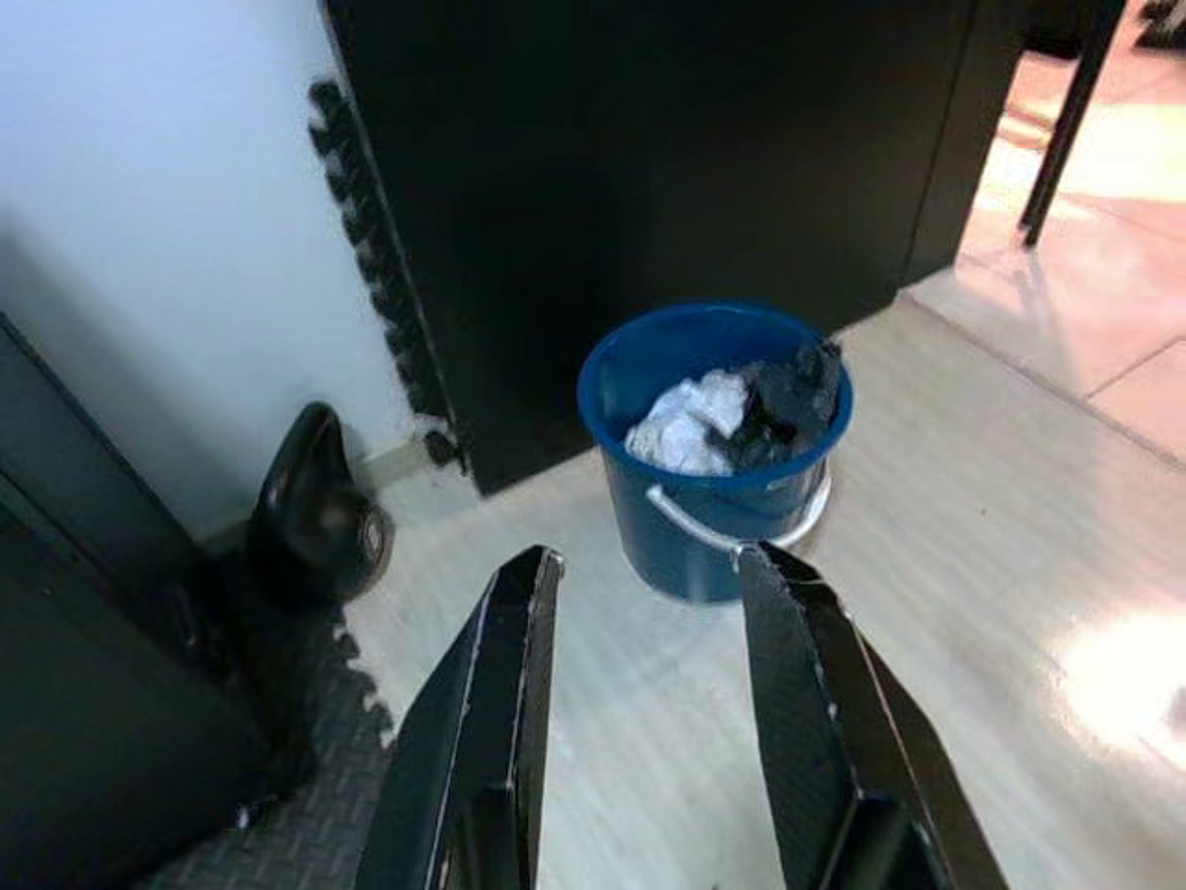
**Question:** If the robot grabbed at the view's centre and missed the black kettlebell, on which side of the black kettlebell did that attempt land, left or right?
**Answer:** Right.

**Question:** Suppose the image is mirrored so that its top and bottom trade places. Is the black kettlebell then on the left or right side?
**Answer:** Left.

